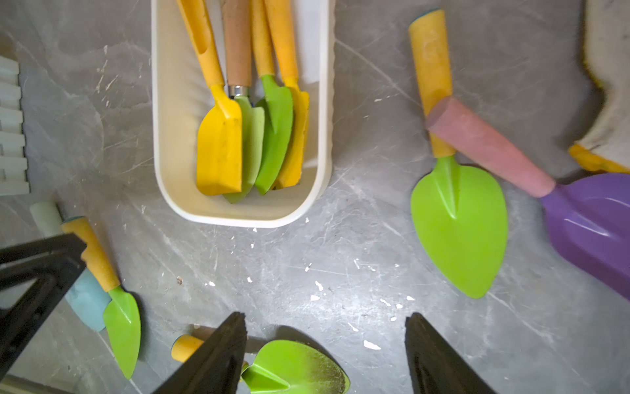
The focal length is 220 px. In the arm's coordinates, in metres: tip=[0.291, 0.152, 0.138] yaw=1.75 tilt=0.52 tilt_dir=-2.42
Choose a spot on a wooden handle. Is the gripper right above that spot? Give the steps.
Wooden handle: pixel (237, 74)
Going straight down, the gripper lands at: (356, 248)
Offset right in the image ≈ -0.110 m
Offset up in the image ≈ 0.156 m
Image right, in the arm's axes = (cos(yaw), sin(yaw)) = (cos(1.75), sin(1.75)) = (-0.178, 0.984)
Image up, in the arm's axes = (-sin(yaw), cos(yaw)) = (-0.984, -0.178)
Move = offset right * image right + offset up * image up = -0.110 * (-0.178, 0.984) + 0.156 * (-0.984, -0.178) = (-0.134, -0.136) m
New position = tip + move = (0.291, 0.152) + (-0.134, -0.136) = (0.157, 0.016) m
Distance to move = sqrt((-0.134)^2 + (-0.136)^2) = 0.191 m
Lined up (within 0.02 m)? 0.191 >= 0.02, so no
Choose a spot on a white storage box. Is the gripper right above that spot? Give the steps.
White storage box: pixel (182, 97)
Going straight down, the gripper lands at: (356, 248)
Offset right in the image ≈ -0.169 m
Offset up in the image ≈ 0.139 m
Image right, in the arm's axes = (cos(yaw), sin(yaw)) = (cos(1.75), sin(1.75)) = (-0.178, 0.984)
Image up, in the arm's axes = (-sin(yaw), cos(yaw)) = (-0.984, -0.178)
Move = offset right * image right + offset up * image up = -0.169 * (-0.178, 0.984) + 0.139 * (-0.984, -0.178) = (-0.107, -0.191) m
New position = tip + move = (0.291, 0.152) + (-0.107, -0.191) = (0.184, -0.039) m
Distance to move = sqrt((-0.107)^2 + (-0.191)^2) = 0.219 m
Lined up (within 0.02 m)? 0.219 >= 0.02, so no
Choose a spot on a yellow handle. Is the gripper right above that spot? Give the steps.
Yellow handle: pixel (95, 257)
Going straight down, the gripper lands at: (356, 248)
Offset right in the image ≈ -0.344 m
Offset up in the image ≈ -0.032 m
Image right, in the arm's axes = (cos(yaw), sin(yaw)) = (cos(1.75), sin(1.75)) = (-0.178, 0.984)
Image up, in the arm's axes = (-sin(yaw), cos(yaw)) = (-0.984, -0.178)
Move = offset right * image right + offset up * image up = -0.344 * (-0.178, 0.984) + (-0.032) * (-0.984, -0.178) = (0.093, -0.333) m
New position = tip + move = (0.291, 0.152) + (0.093, -0.333) = (0.384, -0.181) m
Distance to move = sqrt(0.093^2 + (-0.333)^2) = 0.346 m
Lined up (within 0.02 m)? 0.346 >= 0.02, so no
